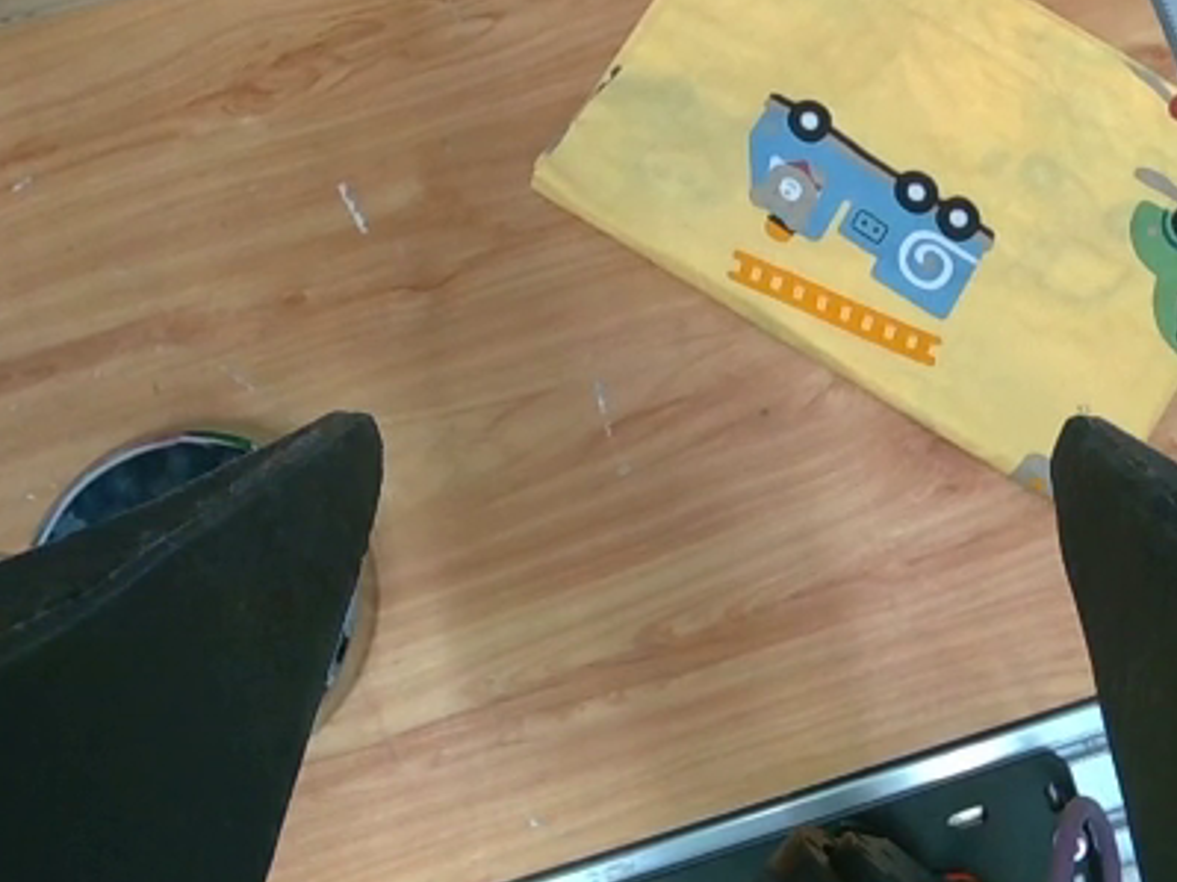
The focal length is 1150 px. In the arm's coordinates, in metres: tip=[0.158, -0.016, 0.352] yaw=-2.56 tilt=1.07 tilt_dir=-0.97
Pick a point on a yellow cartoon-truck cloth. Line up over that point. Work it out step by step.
Yellow cartoon-truck cloth: pixel (951, 196)
Spot straight below the gripper: (768, 512)
Error right in the picture ≈ 0.078 m
Error up in the picture ≈ 0.134 m
Picture right, in the arm's axes = (cos(yaw), sin(yaw)) = (cos(-2.56), sin(-2.56)) = (-0.836, -0.549)
Picture up, in the arm's axes = (-sin(yaw), cos(yaw)) = (0.549, -0.836)
Move = error right × picture right + error up × picture up = 0.078 × (-0.836, -0.549) + 0.134 × (0.549, -0.836) = (0.008, -0.155) m
Target = tip + move = (0.158, -0.016) + (0.008, -0.155) = (0.166, -0.171) m
Length of the move = √(0.008² + (-0.155)²) = 0.155 m
Already lined up (within 0.02 m)? 0.155 ≥ 0.02, so no
